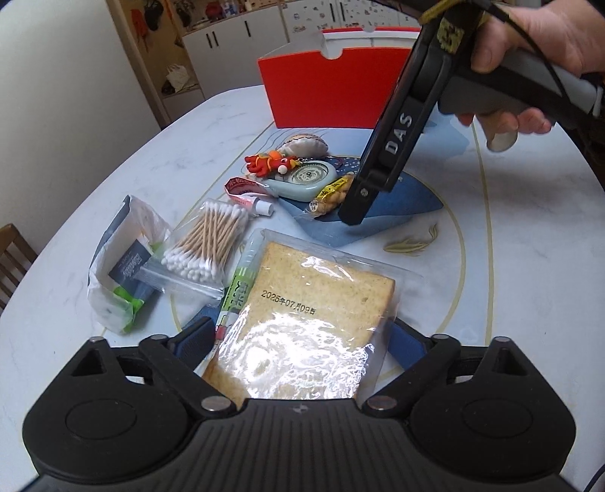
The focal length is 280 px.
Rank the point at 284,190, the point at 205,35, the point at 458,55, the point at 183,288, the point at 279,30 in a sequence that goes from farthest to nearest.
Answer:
the point at 205,35 > the point at 279,30 > the point at 284,190 > the point at 183,288 > the point at 458,55

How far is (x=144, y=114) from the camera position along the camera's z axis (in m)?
1.097

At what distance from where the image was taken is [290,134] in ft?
1.191

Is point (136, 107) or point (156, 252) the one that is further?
point (136, 107)

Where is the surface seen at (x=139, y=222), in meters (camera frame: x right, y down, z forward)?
(-0.139, -0.026, 0.217)

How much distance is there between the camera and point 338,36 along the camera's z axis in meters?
0.451

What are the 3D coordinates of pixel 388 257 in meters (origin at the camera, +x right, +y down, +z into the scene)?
(0.066, 0.004, 0.202)

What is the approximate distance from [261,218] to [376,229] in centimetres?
10.4

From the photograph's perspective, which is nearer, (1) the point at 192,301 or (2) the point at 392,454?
(2) the point at 392,454

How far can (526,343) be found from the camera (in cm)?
13.2

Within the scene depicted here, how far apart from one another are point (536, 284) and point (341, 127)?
29.7 centimetres

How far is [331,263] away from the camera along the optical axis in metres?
0.157

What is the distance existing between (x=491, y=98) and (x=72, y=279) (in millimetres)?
450

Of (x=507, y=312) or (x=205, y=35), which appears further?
(x=205, y=35)

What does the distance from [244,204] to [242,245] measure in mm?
37

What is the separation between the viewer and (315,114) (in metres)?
0.345

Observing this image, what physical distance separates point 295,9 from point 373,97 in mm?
1927

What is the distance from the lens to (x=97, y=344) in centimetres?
7.7

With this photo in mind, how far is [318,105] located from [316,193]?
0.162 m

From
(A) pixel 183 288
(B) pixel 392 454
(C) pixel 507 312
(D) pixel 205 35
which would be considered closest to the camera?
(B) pixel 392 454

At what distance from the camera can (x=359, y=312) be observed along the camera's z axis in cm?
13.9

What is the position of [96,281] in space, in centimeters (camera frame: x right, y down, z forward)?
(-14.8, 2.1, 16.6)

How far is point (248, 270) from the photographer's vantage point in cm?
19.7
